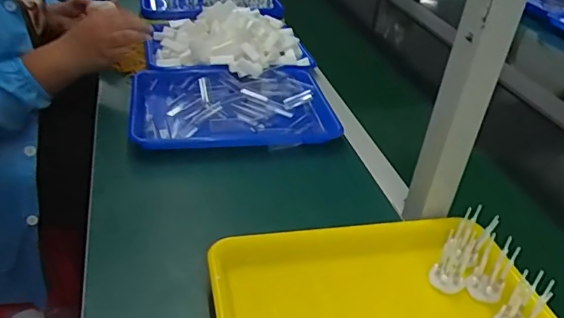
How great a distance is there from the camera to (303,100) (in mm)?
885

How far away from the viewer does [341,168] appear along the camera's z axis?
751 millimetres

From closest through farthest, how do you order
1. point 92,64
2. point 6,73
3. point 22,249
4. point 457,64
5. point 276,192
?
1. point 457,64
2. point 276,192
3. point 6,73
4. point 92,64
5. point 22,249

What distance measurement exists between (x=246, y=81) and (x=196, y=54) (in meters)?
0.13

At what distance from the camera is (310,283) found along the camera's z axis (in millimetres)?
577

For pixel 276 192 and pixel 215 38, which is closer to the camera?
pixel 276 192

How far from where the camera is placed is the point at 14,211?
95.8 centimetres

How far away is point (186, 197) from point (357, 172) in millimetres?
254

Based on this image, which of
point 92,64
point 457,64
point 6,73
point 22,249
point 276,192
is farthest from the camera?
point 22,249

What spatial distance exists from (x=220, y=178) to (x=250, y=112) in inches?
6.28

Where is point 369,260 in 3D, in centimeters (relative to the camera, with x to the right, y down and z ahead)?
(10.2, 11.9, 57.9)

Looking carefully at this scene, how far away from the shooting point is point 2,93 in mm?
797

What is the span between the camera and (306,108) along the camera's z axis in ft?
2.90

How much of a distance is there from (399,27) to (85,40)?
6.683 ft

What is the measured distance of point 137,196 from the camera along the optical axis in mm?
724

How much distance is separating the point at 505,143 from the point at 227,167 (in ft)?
2.47

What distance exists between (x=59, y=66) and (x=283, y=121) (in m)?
0.44

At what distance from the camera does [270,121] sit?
2.740 ft

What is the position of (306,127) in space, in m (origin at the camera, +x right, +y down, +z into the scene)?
(0.040, -0.053, 0.822)

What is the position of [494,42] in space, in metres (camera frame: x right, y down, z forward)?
(0.216, -0.119, 0.504)

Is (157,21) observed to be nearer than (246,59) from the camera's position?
No

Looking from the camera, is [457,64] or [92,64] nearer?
[457,64]

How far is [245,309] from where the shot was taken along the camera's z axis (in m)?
0.57
